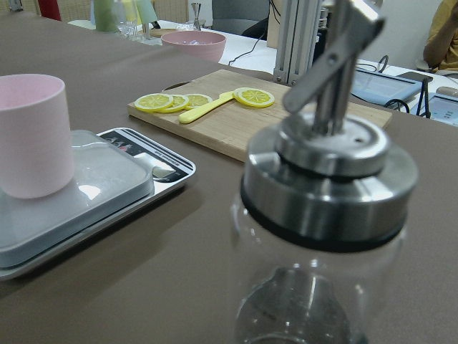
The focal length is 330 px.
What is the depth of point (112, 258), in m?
0.275
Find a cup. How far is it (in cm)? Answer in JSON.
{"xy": [36, 135], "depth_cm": 24.1}
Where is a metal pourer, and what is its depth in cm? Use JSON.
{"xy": [328, 184], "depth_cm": 9.1}
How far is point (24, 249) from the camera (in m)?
0.238
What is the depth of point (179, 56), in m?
0.789
